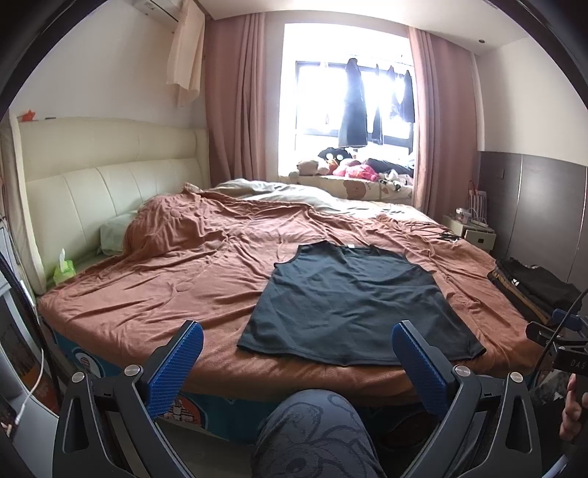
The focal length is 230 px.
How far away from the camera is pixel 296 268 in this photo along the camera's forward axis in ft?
2.29

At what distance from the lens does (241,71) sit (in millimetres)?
1417

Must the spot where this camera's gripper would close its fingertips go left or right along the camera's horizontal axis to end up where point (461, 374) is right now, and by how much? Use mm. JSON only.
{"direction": "right", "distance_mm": 65}

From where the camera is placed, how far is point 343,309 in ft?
1.62

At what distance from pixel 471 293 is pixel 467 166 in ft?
5.65

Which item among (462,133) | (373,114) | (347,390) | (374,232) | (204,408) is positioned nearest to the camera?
(347,390)

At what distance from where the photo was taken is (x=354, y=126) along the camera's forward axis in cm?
193.8

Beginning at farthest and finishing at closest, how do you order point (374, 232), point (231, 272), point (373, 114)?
1. point (373, 114)
2. point (374, 232)
3. point (231, 272)

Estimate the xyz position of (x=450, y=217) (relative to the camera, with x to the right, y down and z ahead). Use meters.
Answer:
(1.367, -0.329, 1.639)

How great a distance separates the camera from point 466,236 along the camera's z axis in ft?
4.58

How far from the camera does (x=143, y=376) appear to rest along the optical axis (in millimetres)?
64

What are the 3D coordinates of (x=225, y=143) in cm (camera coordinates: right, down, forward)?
(-61.3, -96.2, 172.0)

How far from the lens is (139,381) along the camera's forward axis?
0.06 meters

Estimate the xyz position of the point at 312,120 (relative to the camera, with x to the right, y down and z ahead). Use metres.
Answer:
(0.197, -1.609, 2.362)

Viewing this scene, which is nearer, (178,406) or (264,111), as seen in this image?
(178,406)

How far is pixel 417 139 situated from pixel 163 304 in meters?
2.09

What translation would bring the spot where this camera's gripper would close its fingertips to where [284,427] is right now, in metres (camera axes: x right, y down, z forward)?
(-0.013, 0.182, 0.092)

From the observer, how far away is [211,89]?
1520 millimetres

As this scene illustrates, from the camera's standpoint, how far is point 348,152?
233.0 centimetres

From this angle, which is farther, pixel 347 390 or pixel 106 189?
pixel 106 189

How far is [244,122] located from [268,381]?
1895 mm

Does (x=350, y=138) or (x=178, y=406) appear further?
(x=350, y=138)

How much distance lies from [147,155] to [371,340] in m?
1.47

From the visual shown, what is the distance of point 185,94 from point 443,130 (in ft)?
7.29

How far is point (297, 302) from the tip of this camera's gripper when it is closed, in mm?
395

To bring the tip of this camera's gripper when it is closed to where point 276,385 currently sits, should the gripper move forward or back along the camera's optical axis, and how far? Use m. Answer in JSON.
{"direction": "forward", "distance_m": 0.184}

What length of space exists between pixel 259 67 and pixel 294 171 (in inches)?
40.65
